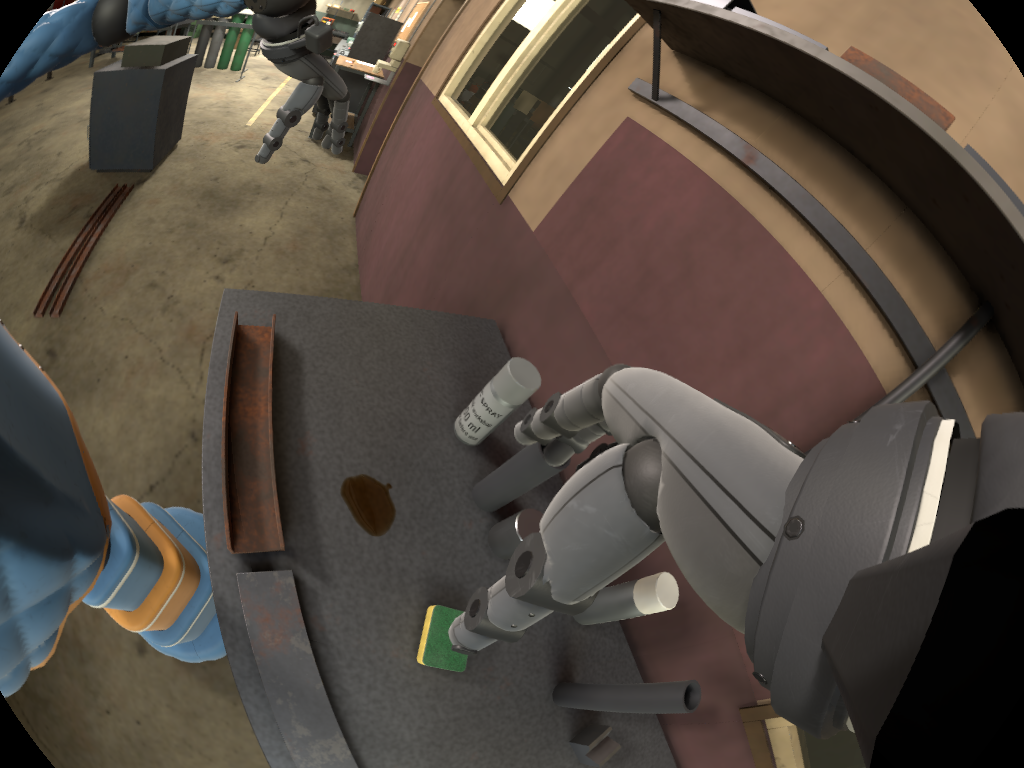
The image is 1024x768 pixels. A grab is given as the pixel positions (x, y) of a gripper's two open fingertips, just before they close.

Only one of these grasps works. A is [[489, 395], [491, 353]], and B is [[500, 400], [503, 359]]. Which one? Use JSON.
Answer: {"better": "B", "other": "slips"}

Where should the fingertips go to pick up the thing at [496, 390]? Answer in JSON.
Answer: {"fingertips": [[495, 366], [532, 402]]}

